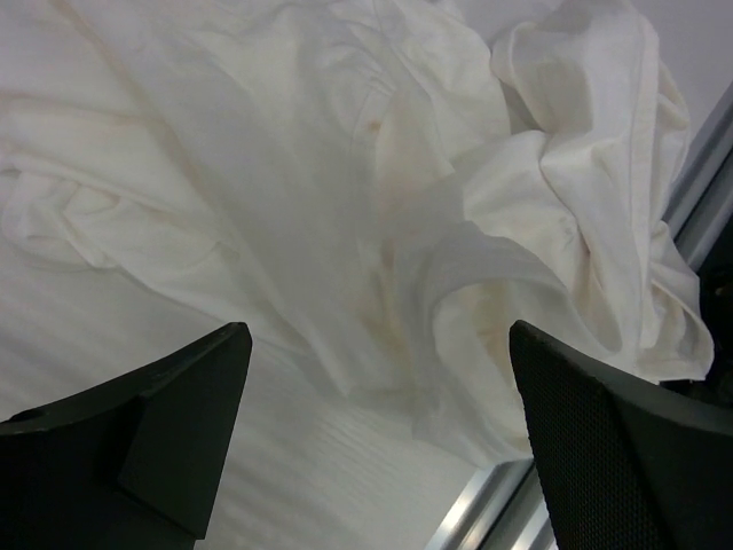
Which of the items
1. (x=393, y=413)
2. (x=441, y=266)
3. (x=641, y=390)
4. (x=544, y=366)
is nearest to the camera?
(x=641, y=390)

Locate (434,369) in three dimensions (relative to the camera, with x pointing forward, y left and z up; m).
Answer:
(0.167, -0.023, -0.035)

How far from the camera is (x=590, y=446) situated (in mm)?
92

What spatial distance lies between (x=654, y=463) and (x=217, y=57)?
201 mm

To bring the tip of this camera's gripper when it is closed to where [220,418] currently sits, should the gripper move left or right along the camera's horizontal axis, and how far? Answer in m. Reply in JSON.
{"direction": "left", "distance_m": 0.043}

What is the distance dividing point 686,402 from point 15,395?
0.874ft

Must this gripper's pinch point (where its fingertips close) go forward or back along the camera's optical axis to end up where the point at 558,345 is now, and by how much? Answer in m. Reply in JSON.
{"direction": "back", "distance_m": 0.031}

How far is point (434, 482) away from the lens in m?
0.243

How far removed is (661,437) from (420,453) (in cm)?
19.0

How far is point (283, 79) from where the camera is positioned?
19.3cm

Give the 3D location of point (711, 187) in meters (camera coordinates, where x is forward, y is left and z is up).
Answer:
(0.305, -0.234, 0.061)

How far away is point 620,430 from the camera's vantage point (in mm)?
80

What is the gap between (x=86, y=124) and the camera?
193mm

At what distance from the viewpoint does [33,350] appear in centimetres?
21.5

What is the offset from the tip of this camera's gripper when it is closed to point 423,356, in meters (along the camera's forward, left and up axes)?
(0.019, -0.018, -0.011)

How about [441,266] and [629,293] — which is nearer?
[441,266]

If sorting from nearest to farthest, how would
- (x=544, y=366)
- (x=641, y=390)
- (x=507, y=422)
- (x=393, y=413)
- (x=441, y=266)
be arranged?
(x=641, y=390) < (x=544, y=366) < (x=441, y=266) < (x=507, y=422) < (x=393, y=413)

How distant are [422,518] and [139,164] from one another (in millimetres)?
227

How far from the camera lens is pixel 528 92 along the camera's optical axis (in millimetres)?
246

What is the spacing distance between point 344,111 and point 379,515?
0.203 meters

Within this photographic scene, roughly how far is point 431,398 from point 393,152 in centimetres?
10.6

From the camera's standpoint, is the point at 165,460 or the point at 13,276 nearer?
the point at 165,460

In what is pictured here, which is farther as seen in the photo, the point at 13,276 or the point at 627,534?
the point at 13,276

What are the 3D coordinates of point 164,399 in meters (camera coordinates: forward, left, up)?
(0.093, 0.044, -0.026)

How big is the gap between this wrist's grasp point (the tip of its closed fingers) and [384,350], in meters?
0.045

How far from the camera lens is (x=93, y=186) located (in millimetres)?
202

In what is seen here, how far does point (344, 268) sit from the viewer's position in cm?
19.3
